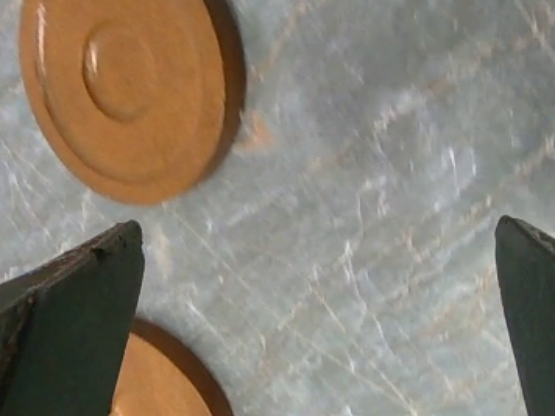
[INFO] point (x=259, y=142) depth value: 22.9 centimeters
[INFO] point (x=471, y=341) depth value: 20.9 centimeters
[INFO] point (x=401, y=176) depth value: 20.3 centimeters
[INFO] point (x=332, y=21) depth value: 19.8 centimeters
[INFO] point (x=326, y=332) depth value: 24.1 centimeters
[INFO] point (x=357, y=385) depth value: 24.1 centimeters
